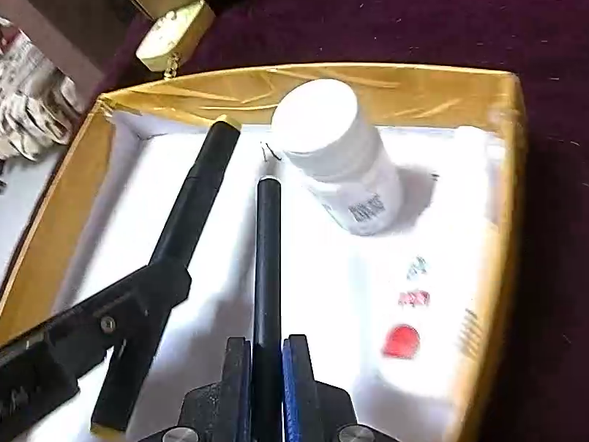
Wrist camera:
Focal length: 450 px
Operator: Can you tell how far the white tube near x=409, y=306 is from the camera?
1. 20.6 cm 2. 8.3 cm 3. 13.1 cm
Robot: 3. 13.1 cm
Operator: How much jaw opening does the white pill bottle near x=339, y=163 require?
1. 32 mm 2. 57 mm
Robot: 1. 32 mm
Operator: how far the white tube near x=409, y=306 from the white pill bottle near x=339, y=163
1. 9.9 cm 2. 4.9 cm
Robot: 2. 4.9 cm
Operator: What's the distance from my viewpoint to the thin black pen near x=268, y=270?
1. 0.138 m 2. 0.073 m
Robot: 1. 0.138 m
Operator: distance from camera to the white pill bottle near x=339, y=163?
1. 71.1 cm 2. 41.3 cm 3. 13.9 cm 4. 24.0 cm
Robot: 3. 13.9 cm
